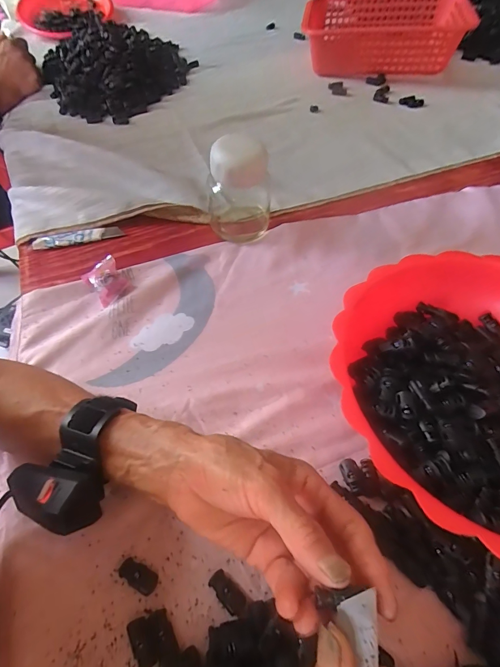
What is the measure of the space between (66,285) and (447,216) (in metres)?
0.477

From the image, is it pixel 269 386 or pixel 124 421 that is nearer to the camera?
pixel 124 421

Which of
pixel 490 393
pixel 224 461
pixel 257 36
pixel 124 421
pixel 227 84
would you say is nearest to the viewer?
pixel 224 461

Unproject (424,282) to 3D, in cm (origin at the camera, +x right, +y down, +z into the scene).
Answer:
(16.5, -4.8, 34.7)

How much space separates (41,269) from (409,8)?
0.875 meters

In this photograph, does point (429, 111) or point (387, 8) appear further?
point (387, 8)

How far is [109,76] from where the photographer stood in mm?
629

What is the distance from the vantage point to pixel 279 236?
450 millimetres

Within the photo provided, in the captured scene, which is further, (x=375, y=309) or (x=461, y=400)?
(x=375, y=309)

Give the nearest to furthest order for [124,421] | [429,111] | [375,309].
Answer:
[124,421], [375,309], [429,111]

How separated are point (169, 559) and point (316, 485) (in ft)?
0.414

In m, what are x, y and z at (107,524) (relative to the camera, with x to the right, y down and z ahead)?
(-0.111, 0.148, 0.269)

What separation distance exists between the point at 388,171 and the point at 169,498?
0.523m

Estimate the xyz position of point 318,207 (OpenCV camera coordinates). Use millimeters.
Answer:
(93, -173, 497)

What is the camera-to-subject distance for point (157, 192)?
487 millimetres

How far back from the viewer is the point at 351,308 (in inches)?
12.07

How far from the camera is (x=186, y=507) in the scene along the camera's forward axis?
0.222m

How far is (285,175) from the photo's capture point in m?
0.518

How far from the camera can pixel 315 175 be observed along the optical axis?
51.8 centimetres

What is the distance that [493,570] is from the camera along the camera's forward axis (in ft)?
0.806

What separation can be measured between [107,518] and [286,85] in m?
0.763

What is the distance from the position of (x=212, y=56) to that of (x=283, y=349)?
0.725 metres

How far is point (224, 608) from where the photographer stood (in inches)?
9.50
